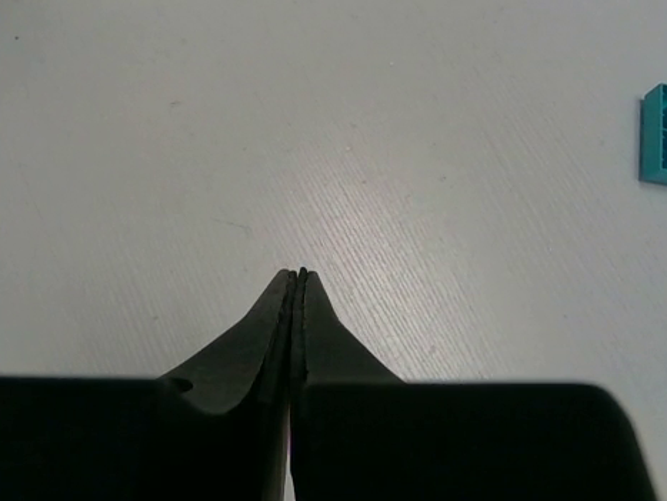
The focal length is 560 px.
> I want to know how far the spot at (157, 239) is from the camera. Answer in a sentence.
Looking through the camera, the spot at (157, 239) is about 35.6 centimeters away.
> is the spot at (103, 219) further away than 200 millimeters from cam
Yes.
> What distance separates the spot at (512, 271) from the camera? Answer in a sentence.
The depth of the spot at (512, 271) is 36.6 centimeters.
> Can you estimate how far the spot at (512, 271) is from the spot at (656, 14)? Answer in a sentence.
The distance of the spot at (656, 14) from the spot at (512, 271) is about 23.3 centimeters.
